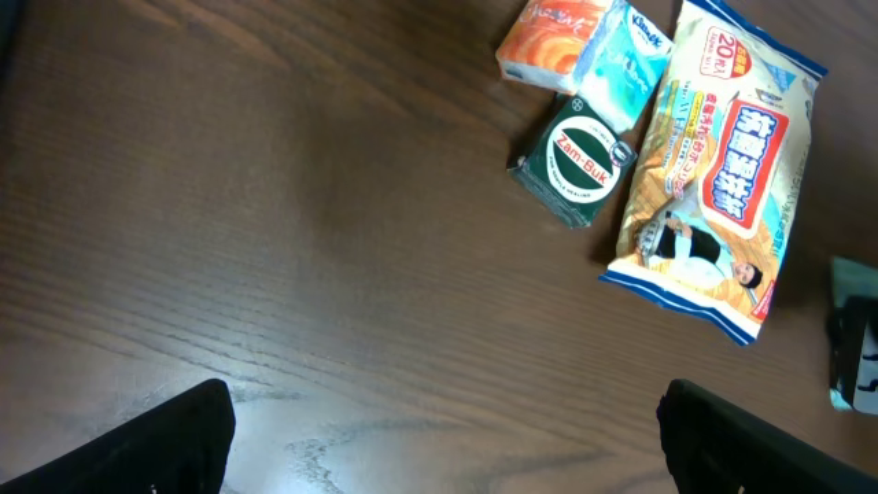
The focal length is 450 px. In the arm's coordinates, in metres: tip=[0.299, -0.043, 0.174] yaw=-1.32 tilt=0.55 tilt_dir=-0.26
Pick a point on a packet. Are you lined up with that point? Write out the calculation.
Packet: at (720, 169)
Where the gripper would land: (351, 308)
Offset right in the image: about 0.241 m
Offset up in the image: about 0.093 m
Image right, in the arm's axes = (cos(yaw), sin(yaw)) = (cos(-1.32), sin(-1.32)) = (0.248, -0.969)
Image up, in the arm's axes = (-sin(yaw), cos(yaw)) = (0.969, 0.248)
Move = offset right * image right + offset up * image up = 0.241 * (0.248, -0.969) + 0.093 * (0.969, 0.248) = (0.150, -0.210) m
Goal = tip + move = (0.299, -0.043) + (0.150, -0.210) = (0.449, -0.253) m
Distance to move = sqrt(0.150^2 + (-0.210)^2) = 0.258 m
Lined up (within 0.02 m)? 0.258 >= 0.02, so no
